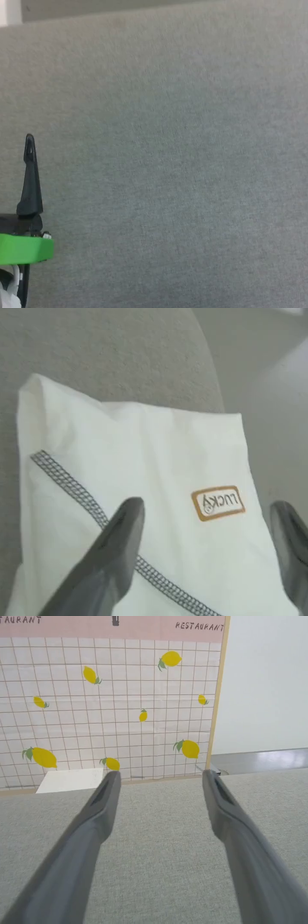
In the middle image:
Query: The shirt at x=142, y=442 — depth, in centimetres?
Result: approx. 19.5 centimetres
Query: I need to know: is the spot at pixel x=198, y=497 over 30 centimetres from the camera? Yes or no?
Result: no
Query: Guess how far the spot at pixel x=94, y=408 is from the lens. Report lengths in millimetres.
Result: approx. 180 millimetres
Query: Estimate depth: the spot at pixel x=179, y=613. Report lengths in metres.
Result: approx. 0.167 metres
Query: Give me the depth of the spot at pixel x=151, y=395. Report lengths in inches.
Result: approx. 10.0 inches
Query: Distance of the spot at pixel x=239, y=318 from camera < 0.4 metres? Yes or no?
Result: no
